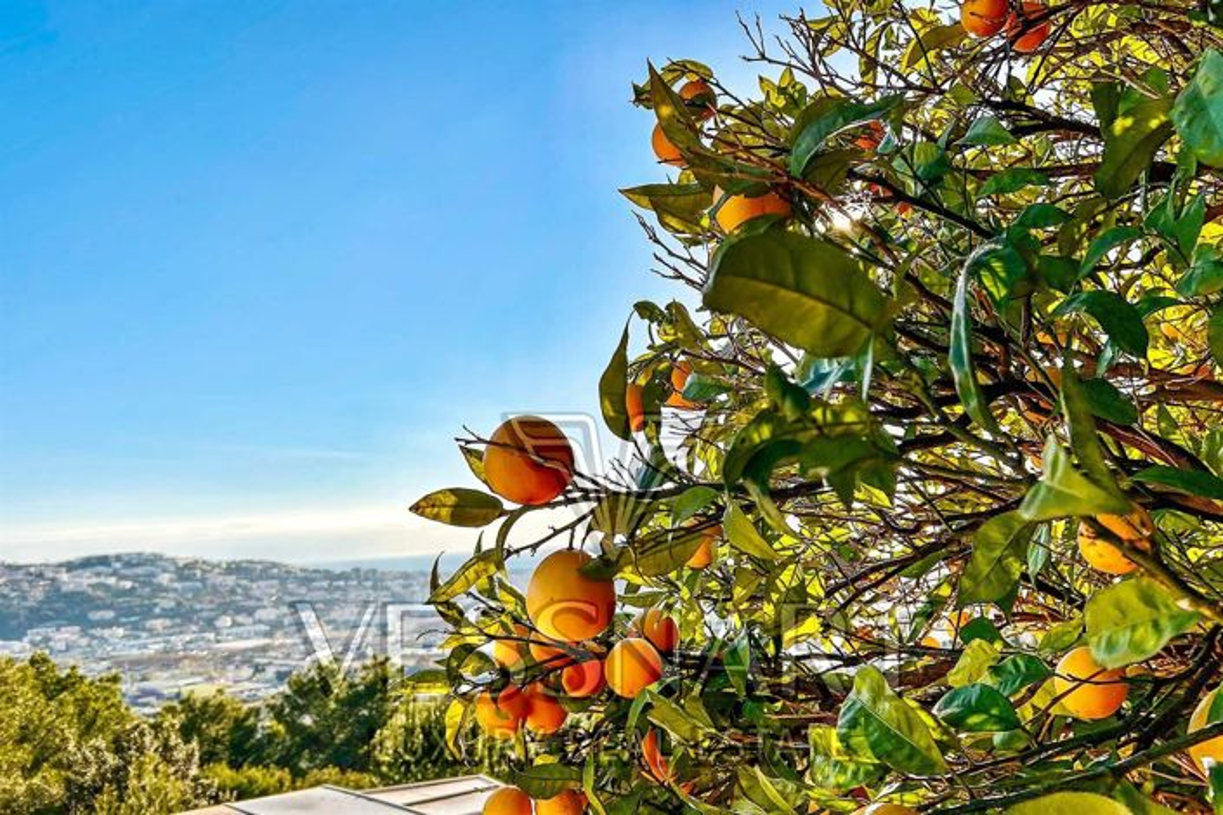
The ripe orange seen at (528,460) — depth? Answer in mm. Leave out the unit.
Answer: 944
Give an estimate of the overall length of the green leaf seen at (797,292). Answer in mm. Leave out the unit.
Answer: 95
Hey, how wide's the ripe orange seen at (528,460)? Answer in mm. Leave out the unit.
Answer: 73
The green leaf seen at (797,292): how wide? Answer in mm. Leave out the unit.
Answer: 56
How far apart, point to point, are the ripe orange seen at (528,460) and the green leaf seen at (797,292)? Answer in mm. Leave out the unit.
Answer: 408
